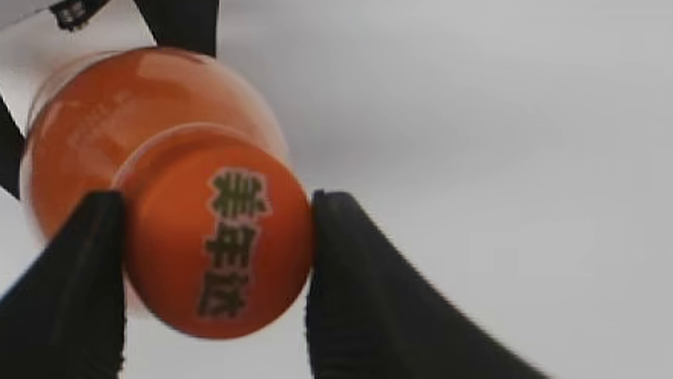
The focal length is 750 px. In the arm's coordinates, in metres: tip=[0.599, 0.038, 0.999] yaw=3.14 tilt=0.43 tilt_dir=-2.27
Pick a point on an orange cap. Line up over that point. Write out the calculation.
Orange cap: at (219, 237)
Spot straight below the gripper: (219, 254)
Offset right in the image ≈ -0.004 m
Offset up in the image ≈ 0.007 m
Image right, in the arm's axes = (cos(yaw), sin(yaw)) = (cos(3.14), sin(3.14)) = (-1.000, 0.002)
Image up, in the arm's axes = (-sin(yaw), cos(yaw)) = (-0.002, -1.000)
Move = offset right × image right + offset up × image up = -0.004 × (-1.000, 0.002) + 0.007 × (-0.002, -1.000) = (0.004, -0.007) m
Goal = tip + move = (0.599, 0.038) + (0.004, -0.007) = (0.603, 0.031) m
Distance to move = √(0.004² + (-0.007)²) = 0.008 m
Lined up before moving (within 0.02 m)? 0.008 < 0.02, so yes
